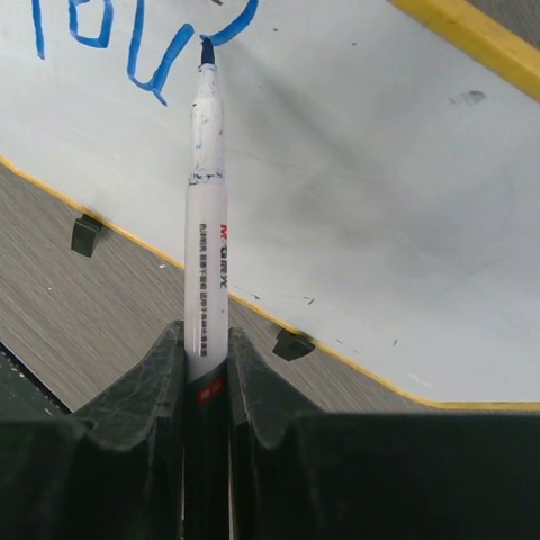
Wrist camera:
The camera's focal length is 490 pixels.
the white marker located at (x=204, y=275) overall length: 7.9 centimetres
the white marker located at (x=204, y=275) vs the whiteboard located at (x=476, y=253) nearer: The white marker
